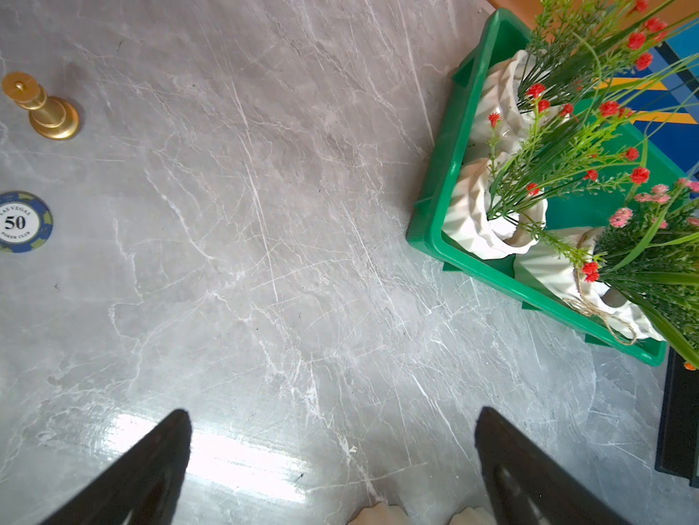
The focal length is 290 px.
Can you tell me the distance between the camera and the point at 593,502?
0.215ft

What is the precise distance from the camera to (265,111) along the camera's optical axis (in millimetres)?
267

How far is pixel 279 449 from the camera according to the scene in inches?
10.45

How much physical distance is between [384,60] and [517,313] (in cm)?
32.1

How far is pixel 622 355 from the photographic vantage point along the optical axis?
457 mm

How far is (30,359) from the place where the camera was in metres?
0.200

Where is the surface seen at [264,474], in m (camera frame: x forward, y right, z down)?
(0.260, -0.076, 0.176)

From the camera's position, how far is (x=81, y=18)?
0.215 metres

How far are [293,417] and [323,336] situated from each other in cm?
7.3

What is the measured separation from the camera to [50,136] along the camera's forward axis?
0.656 feet

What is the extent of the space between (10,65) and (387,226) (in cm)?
32.2

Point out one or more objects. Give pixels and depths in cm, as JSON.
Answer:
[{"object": "poker chip", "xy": [15, 222], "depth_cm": 19.7}]

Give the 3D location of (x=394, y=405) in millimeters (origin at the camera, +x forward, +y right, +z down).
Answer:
(311, 46, 139)

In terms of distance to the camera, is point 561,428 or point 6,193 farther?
point 561,428

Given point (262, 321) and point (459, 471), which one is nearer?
point (262, 321)

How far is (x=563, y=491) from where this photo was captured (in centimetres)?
6.8

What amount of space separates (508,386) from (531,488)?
1.124 feet

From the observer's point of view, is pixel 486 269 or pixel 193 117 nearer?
pixel 193 117
